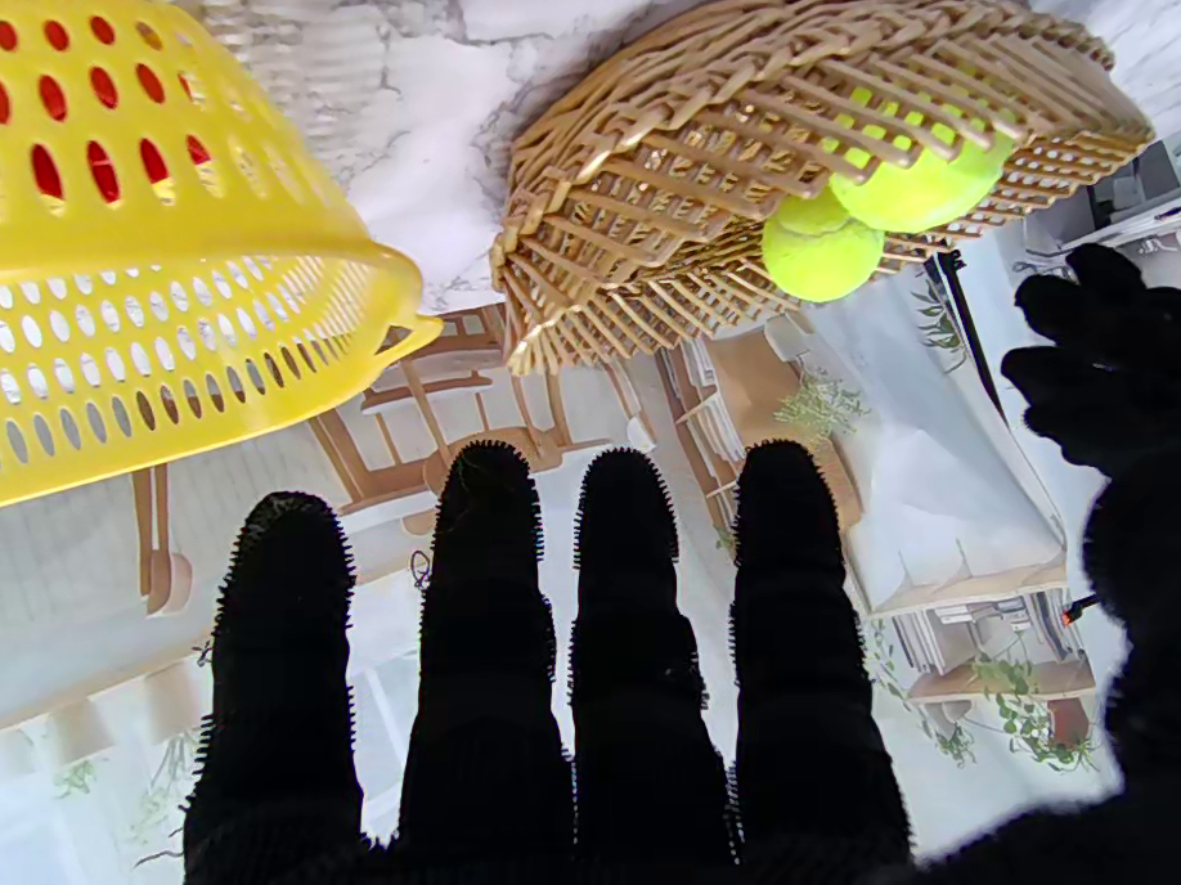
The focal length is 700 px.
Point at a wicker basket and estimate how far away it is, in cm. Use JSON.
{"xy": [696, 130], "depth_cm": 20.1}
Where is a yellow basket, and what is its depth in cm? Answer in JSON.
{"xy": [119, 291], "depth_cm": 21.4}
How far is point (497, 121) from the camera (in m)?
0.237
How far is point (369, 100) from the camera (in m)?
0.201
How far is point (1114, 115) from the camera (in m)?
0.239
